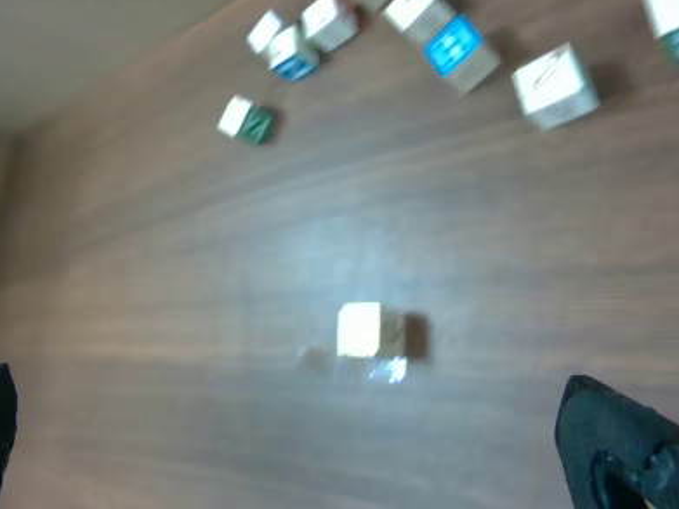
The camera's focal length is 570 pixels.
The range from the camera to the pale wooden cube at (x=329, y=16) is 46.0 centimeters.
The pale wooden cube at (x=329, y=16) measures 4.4 centimeters across.
